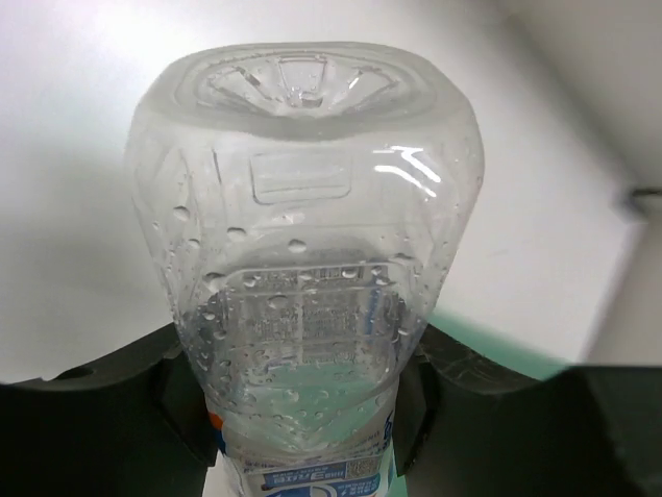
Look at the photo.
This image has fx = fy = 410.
When you look at this photo, can you tell me which of the two, the spot at pixel (471, 71) or the spot at pixel (578, 463), is positioned farther away from the camera that took it?
The spot at pixel (471, 71).
Which is nearer to the camera, would you say: the spot at pixel (101, 29) or the spot at pixel (578, 338)?
The spot at pixel (101, 29).
Is the spot at pixel (609, 107) in excess of 30 cm from the lens?
Yes.
Please tell me the depth of the spot at pixel (69, 77) as seen from the camera. (in cm)
Approximately 24.7 cm.
Need depth of the spot at pixel (319, 308) from the camera. (in cm)
Approximately 7.5 cm.
